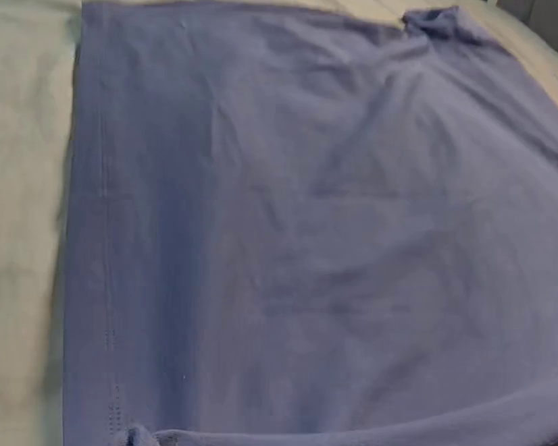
The scene depth at the spot at pixel column 250, row 41 is 13.6 in.
Of the spot at pixel column 82, row 332 and the spot at pixel column 186, row 69, the one sitting further away is the spot at pixel column 186, row 69.
The camera is separated from the spot at pixel column 176, row 223 by 7.3 in.
The spot at pixel column 104, row 23 is at a depth of 12.9 in.
Measured in 3D, the distance from the spot at pixel column 256, row 369 to the spot at pixel column 186, row 69 is 9.1 in.
